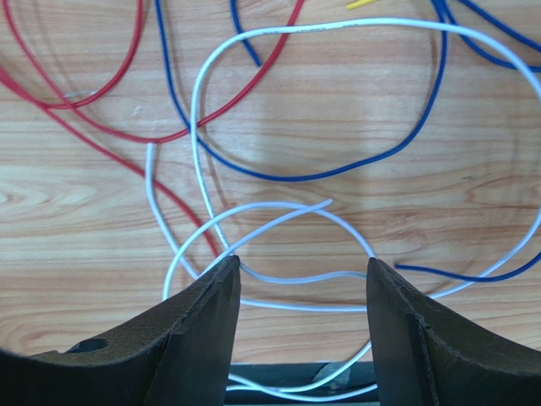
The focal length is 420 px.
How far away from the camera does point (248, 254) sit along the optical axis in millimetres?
169

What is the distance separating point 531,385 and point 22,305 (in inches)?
7.84

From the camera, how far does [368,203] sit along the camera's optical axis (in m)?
0.16

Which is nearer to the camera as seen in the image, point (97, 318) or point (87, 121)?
point (87, 121)

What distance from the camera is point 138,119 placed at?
158 millimetres

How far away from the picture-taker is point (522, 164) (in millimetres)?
148

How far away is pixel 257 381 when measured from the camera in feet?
0.65

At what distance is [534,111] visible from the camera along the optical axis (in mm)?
143

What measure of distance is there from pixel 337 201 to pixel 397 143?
3.1 centimetres

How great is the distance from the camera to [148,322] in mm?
90

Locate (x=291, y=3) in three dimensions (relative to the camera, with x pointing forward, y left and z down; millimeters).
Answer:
(142, -7, -67)

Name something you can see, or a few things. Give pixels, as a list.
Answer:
- blue strand (322, 175)

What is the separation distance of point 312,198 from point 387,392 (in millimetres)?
76

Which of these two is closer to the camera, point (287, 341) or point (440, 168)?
point (440, 168)

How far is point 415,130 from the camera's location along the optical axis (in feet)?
0.48

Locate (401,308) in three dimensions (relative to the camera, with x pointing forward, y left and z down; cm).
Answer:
(9.5, -3.1, 2.5)

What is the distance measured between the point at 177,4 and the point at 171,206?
0.07m
